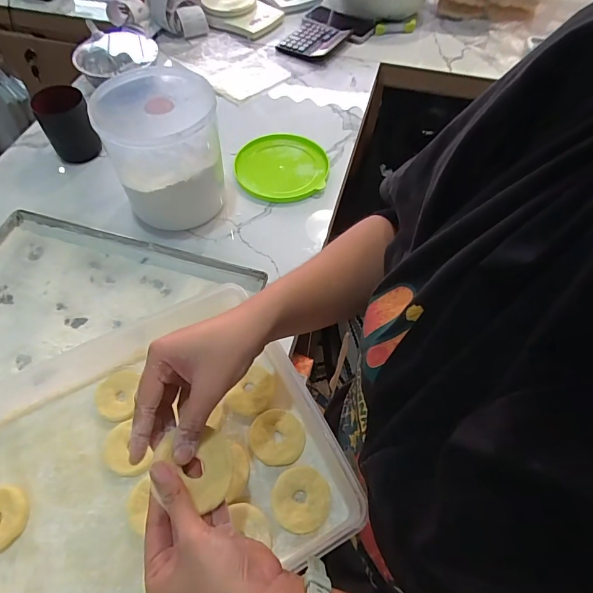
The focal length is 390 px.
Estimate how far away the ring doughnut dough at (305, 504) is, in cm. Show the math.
Opposite edges: (301, 464), (301, 535)
True size ≈ 7.0 cm
Size in the image = 535 − 464 = 71 px
Distance = focal length × true size / size in the image = 390 × 7.0 / 71 = 38.5 cm
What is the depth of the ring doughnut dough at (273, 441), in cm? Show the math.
Opposite edges: (276, 408), (276, 466)
True size ≈ 6.3 cm
Size in the image = 466 − 408 = 58 px
Distance = focal length × true size / size in the image = 390 × 6.3 / 58 = 42.4 cm
